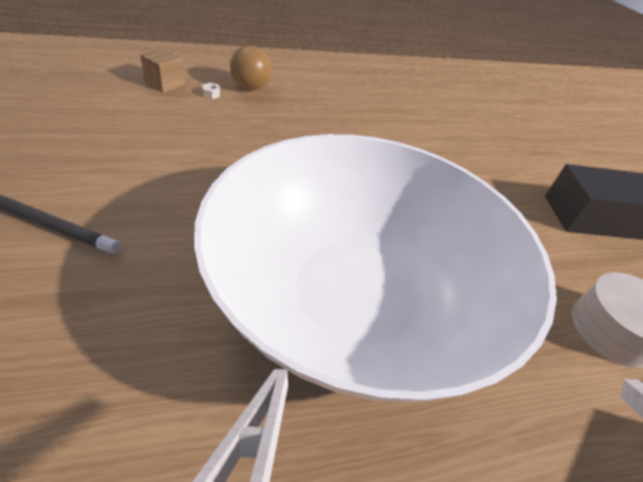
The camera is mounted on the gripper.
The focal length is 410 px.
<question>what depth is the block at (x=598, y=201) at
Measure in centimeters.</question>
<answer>31.5 centimeters</answer>
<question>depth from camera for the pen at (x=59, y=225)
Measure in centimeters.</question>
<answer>26.1 centimeters</answer>
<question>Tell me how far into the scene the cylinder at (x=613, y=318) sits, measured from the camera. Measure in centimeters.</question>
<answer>24.1 centimeters</answer>
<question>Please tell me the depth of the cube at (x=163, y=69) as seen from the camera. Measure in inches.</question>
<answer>15.8 inches</answer>
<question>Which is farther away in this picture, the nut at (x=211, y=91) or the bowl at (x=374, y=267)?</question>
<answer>The nut</answer>
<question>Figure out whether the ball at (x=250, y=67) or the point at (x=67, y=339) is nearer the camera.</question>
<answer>The point at (x=67, y=339)</answer>
